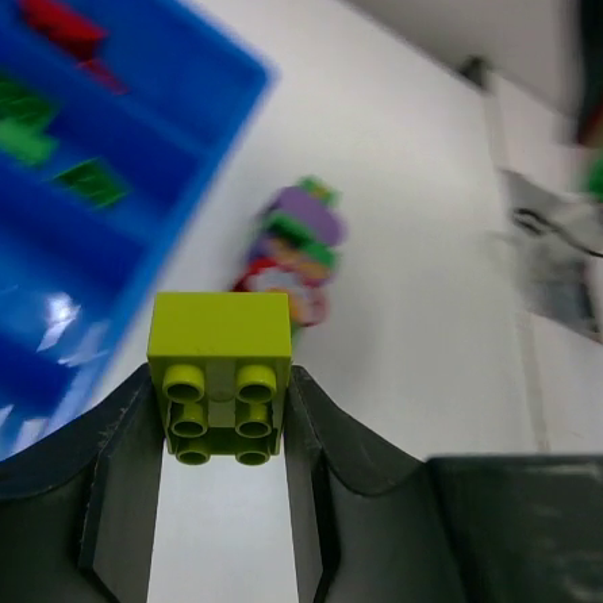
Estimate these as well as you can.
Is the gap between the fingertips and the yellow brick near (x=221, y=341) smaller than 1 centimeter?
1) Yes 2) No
2) No
